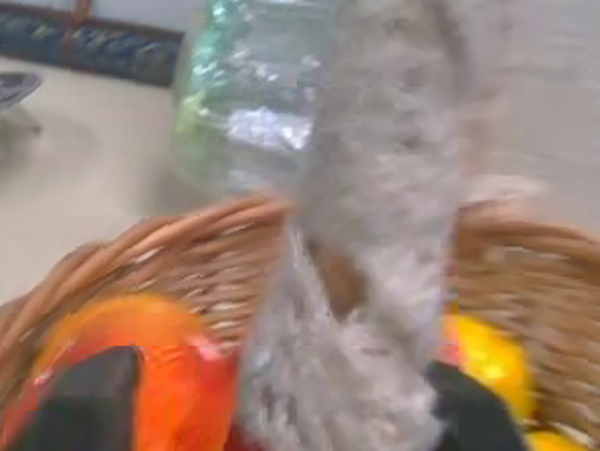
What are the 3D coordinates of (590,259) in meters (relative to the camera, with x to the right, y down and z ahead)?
(0.085, 0.011, 0.249)

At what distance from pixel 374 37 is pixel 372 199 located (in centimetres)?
1.3

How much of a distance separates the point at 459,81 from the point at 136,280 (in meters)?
0.177

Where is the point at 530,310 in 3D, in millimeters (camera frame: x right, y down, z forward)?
(73, 28, 265)

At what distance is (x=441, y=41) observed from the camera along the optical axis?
0.066 m

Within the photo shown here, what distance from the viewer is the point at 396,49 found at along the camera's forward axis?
0.066 meters

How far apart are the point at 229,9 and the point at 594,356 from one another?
261 millimetres

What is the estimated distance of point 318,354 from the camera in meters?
0.067

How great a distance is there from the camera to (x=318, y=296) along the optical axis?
0.067 metres

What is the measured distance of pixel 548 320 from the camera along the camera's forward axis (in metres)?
0.262

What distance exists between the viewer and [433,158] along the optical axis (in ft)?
0.216

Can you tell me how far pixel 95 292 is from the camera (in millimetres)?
217

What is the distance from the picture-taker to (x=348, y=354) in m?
0.066

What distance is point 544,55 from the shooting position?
305 millimetres

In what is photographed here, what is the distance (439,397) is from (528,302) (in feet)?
0.653

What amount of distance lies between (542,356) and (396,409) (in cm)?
20.8

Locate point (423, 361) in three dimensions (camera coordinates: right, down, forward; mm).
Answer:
(10, 11, 68)
